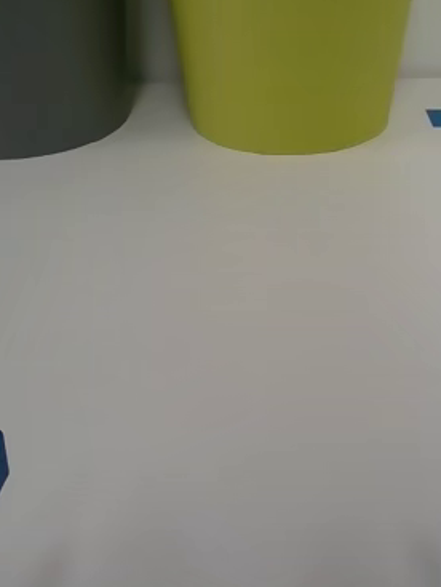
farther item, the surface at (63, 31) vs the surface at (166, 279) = surface at (63, 31)
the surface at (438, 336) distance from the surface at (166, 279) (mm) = 136
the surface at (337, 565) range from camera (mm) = 196
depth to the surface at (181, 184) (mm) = 411
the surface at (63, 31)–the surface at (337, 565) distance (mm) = 368
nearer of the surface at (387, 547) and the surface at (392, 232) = surface at (387, 547)
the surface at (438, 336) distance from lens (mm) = 277
